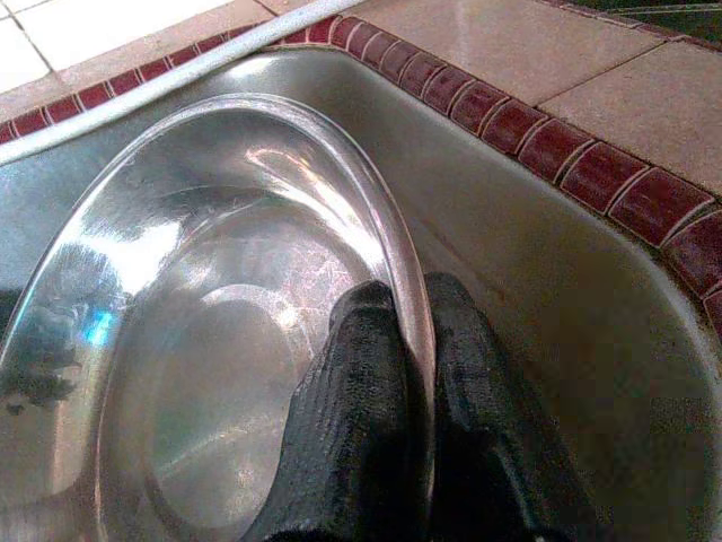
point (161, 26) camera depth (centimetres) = 29.5
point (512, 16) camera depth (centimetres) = 20.0
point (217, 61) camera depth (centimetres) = 25.8
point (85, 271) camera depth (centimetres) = 17.1
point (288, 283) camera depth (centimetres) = 13.8
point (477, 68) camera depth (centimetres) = 17.8
